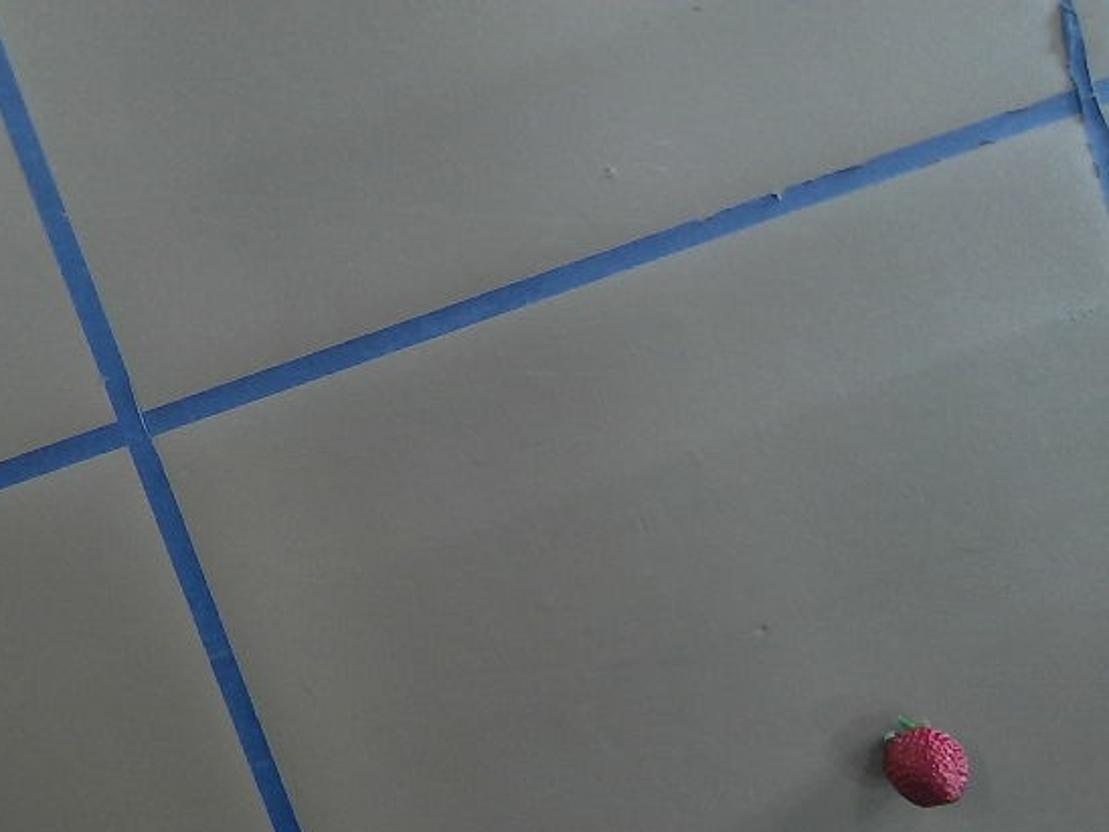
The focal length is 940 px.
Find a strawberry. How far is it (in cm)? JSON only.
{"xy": [927, 764], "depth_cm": 36.0}
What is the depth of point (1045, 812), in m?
0.39
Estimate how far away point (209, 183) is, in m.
0.36
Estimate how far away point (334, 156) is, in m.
0.36
